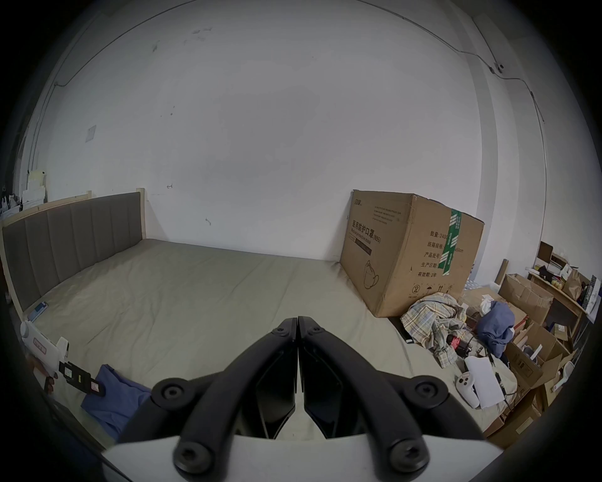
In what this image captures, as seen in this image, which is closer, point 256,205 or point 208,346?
point 208,346

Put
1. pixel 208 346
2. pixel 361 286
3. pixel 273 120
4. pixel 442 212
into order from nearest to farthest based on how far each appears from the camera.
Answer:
pixel 208 346 < pixel 442 212 < pixel 361 286 < pixel 273 120

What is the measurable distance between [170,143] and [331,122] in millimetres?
1118

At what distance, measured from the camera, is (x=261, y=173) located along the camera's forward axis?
103.6 cm

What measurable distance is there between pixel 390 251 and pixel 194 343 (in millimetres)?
735

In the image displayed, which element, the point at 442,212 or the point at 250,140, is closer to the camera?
the point at 442,212

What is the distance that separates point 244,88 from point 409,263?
1.370 metres

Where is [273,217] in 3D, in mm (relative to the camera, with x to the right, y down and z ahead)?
(-174, -153, 1121)

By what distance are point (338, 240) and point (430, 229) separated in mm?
685

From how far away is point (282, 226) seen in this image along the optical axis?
3.743 ft

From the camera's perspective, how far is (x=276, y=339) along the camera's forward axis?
7.8 cm

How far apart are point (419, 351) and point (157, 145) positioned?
1868mm

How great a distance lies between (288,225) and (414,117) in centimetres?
126.4

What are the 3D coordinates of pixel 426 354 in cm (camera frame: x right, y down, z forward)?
(43.0, 38.7, 42.9)

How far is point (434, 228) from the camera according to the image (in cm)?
54.9

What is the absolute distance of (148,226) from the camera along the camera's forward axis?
1052 millimetres

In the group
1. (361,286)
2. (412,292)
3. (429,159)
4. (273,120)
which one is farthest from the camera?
(429,159)

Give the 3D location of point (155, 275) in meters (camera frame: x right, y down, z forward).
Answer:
(-0.674, 0.158, 0.640)

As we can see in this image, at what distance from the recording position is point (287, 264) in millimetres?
1042

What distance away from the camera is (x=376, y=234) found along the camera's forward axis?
76.4cm

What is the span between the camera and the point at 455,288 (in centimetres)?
64.6

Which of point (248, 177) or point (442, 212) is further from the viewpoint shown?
point (248, 177)

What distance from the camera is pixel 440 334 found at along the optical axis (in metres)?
0.437
